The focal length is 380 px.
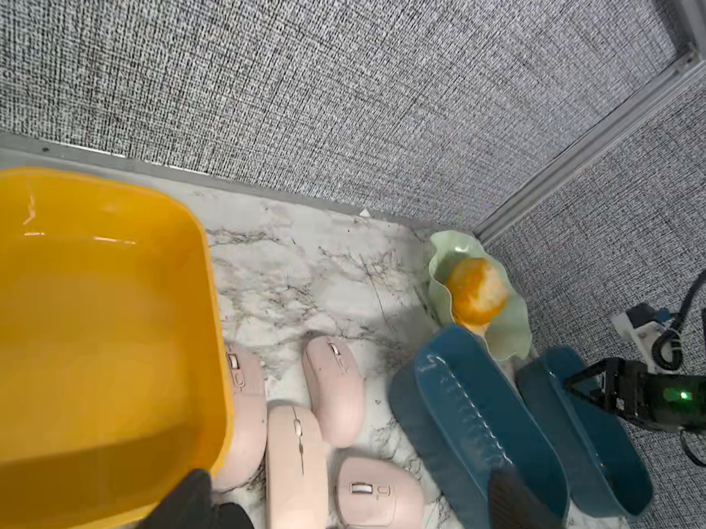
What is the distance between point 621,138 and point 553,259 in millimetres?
232

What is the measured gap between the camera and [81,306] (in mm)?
300

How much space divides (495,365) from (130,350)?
425mm

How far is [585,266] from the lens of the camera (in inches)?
28.58

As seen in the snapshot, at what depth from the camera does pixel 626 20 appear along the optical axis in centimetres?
54.1

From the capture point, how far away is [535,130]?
2.211 feet

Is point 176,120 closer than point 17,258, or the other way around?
point 17,258

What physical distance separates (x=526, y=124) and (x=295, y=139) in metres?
0.40

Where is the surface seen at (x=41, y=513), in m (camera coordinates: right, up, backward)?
(-0.196, -0.147, -0.227)

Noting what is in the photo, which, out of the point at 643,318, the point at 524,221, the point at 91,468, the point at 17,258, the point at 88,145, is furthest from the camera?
the point at 524,221

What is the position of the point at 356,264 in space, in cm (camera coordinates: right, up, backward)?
(0.5, 0.0, -54.5)

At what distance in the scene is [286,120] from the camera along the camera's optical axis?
481 mm

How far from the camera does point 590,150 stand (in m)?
0.72

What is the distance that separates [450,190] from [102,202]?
58.0 centimetres

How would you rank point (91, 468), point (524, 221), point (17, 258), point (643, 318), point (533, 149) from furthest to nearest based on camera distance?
point (524, 221) → point (533, 149) → point (643, 318) → point (17, 258) → point (91, 468)

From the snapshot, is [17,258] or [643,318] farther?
[643,318]

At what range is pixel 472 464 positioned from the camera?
46.8cm

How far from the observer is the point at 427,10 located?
1.416ft

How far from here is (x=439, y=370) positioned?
1.688 feet

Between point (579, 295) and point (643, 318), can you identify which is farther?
point (579, 295)

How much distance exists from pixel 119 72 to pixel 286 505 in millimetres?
407

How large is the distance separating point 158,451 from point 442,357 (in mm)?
359

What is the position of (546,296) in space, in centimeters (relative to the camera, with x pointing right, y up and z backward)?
(38.9, -6.1, -77.1)
